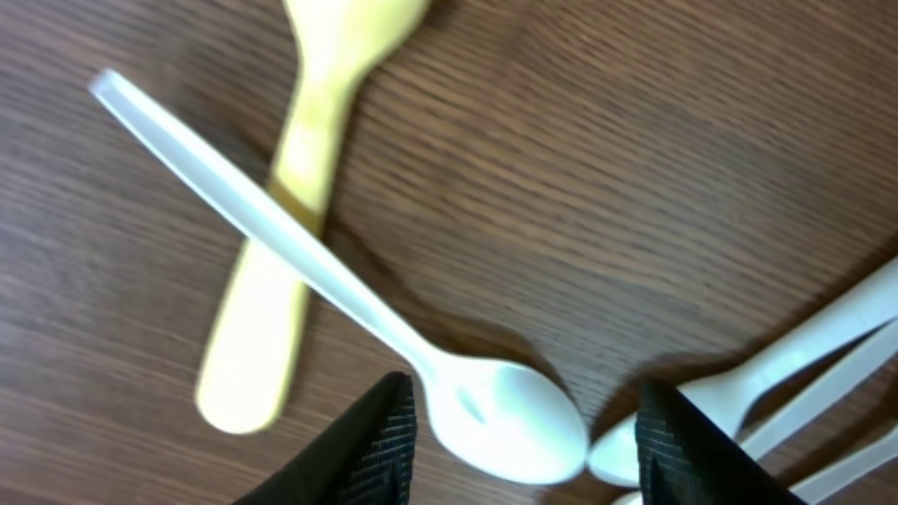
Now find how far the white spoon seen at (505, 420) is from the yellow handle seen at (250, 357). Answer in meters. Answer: 0.072 meters.
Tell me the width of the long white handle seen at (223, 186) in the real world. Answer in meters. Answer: 0.011 meters.
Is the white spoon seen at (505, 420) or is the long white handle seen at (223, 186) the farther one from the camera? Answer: The white spoon.
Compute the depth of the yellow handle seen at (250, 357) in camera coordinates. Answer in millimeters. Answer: 143 millimeters.
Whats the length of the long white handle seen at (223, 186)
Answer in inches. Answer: 4.0 inches.
